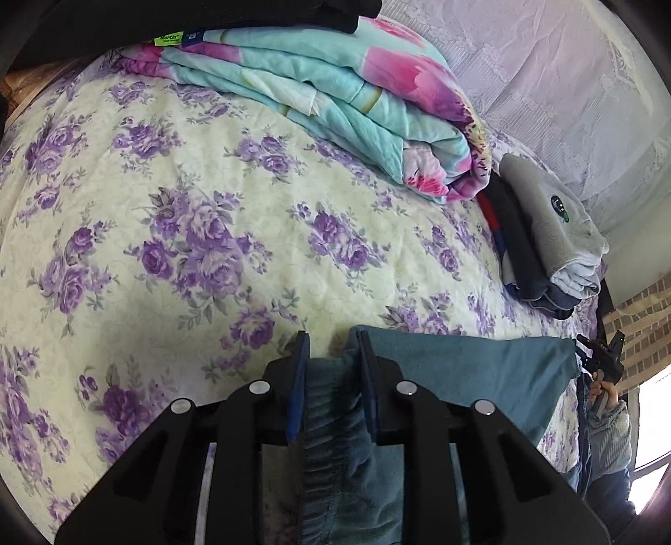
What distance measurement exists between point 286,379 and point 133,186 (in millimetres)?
131

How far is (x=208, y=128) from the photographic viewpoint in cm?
14.7

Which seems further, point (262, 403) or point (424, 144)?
point (424, 144)

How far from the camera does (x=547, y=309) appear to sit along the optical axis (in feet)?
1.03

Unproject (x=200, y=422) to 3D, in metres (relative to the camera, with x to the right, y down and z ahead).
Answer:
(-0.040, 0.045, 0.061)

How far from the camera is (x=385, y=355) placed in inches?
5.42

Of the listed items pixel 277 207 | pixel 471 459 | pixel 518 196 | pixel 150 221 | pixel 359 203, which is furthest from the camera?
pixel 518 196

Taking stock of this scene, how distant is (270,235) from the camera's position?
0.451ft

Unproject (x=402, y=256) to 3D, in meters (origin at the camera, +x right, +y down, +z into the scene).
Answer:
(0.050, -0.014, 0.178)

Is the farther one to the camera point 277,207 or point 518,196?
point 518,196

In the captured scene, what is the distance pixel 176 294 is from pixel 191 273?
1.3 centimetres

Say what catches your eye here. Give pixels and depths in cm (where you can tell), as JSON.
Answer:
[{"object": "teal pants", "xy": [470, 369], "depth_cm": 16.6}, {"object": "lace curtain", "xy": [566, 84]}]

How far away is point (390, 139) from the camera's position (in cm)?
19.4

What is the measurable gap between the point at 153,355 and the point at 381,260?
0.14 meters

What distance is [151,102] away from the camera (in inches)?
5.20

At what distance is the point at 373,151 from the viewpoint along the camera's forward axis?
0.20 meters

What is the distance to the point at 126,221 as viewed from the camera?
99 millimetres

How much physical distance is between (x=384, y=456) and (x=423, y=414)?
7.5 cm
